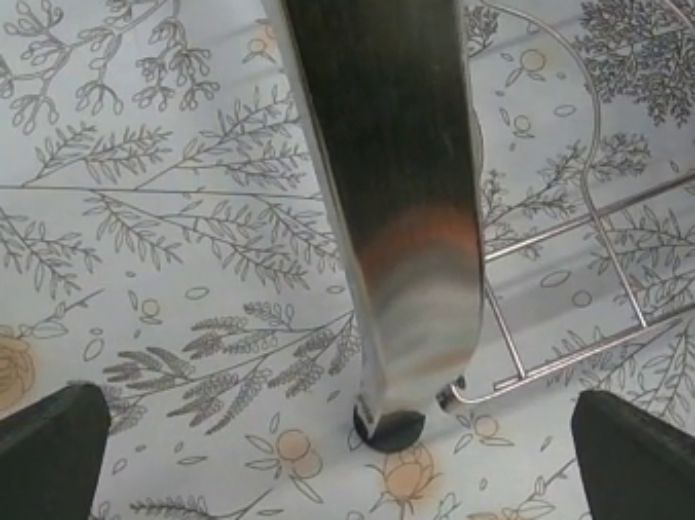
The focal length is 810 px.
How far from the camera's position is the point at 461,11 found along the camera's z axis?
0.089 metres

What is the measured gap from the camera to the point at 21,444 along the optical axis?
113 mm

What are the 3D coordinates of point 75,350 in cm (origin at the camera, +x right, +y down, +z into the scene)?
(-9.2, 3.1, 27.1)

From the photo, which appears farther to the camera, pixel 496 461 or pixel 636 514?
pixel 496 461

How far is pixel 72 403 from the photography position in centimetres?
13.5

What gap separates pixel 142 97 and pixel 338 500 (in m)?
0.159

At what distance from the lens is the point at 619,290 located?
0.277 meters

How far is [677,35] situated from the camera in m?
0.304

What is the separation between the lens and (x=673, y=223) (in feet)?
0.931

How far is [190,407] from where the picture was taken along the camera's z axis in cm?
26.6

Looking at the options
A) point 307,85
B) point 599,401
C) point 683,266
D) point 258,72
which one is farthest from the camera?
point 258,72

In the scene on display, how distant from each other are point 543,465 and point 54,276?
0.583 feet

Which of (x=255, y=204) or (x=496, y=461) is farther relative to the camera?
(x=255, y=204)

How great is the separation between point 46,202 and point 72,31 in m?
0.067

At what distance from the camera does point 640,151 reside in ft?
0.956

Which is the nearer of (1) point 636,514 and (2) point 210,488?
(1) point 636,514

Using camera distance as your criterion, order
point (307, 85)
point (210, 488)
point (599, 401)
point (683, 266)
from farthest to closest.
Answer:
point (683, 266), point (210, 488), point (599, 401), point (307, 85)

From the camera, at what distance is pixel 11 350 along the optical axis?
27.1 cm

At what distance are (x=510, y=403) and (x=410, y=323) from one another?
0.152m

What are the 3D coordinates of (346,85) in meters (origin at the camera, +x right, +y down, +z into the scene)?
(0.000, -0.019, 0.090)

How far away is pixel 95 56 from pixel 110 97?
0.70 inches

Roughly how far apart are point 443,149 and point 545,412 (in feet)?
0.606

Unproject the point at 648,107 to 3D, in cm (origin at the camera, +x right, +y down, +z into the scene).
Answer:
(10.9, -5.5, 29.6)
